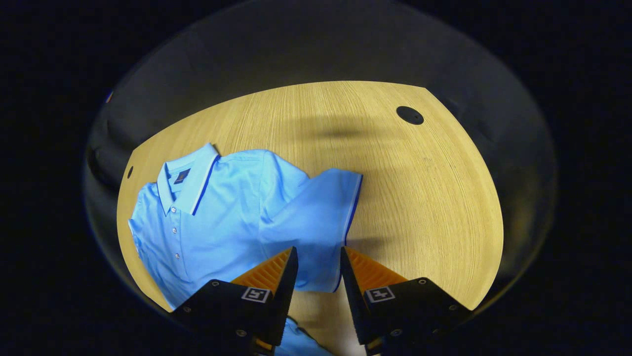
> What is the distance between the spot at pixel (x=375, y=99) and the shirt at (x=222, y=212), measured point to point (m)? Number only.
0.308
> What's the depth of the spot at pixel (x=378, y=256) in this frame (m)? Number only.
0.137
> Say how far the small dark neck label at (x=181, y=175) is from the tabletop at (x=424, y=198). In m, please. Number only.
0.349
